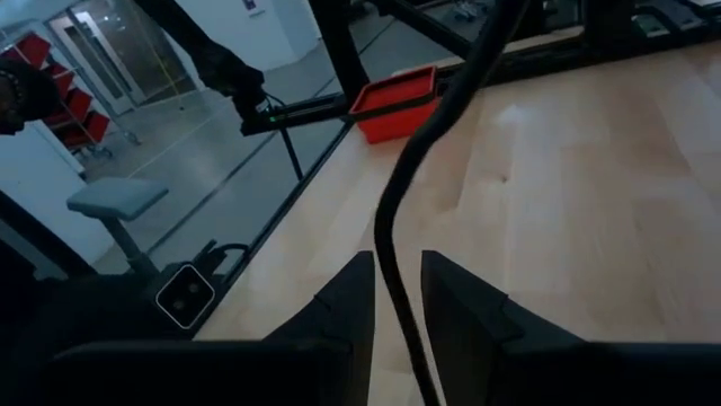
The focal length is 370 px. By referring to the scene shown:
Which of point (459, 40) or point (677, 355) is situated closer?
point (677, 355)

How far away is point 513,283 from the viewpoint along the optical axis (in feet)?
0.807

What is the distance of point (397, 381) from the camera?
0.219 meters

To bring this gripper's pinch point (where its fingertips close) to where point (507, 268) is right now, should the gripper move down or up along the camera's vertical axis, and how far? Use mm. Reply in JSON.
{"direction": "down", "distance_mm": 27}

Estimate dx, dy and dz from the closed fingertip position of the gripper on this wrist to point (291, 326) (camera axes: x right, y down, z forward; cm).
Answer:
(-2.3, 0.3, -4.6)

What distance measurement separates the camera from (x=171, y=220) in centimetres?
238.5

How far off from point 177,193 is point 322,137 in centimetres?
248.3

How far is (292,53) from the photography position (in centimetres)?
477.5

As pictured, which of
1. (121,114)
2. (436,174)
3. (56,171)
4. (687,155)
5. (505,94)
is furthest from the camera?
(121,114)

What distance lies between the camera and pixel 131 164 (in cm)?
375.7

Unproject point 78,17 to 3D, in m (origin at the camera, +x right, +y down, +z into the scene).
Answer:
(-3.239, -2.127, 4.134)

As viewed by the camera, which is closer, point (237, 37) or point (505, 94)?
point (505, 94)

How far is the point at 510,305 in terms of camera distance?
7.2cm

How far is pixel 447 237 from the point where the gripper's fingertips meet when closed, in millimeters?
205

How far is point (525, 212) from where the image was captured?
0.970 feet

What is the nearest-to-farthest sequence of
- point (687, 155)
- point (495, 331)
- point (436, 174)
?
1. point (495, 331)
2. point (687, 155)
3. point (436, 174)

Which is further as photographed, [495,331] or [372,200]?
[372,200]

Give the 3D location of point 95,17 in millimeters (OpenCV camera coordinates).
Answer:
(-3103, -2165, 4208)

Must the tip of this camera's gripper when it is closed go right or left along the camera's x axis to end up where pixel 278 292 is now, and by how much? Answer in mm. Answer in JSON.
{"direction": "left", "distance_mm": 84}

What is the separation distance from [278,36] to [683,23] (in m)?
4.845

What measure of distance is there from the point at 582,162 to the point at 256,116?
1.905ft

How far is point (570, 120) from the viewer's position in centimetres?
38.3

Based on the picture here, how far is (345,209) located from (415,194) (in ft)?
0.251

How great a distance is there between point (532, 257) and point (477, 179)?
0.377 ft

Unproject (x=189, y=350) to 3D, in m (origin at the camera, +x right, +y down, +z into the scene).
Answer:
(-0.017, 0.014, 0.036)

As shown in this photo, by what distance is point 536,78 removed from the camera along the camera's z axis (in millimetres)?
493

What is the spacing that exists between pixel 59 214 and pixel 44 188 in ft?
0.522
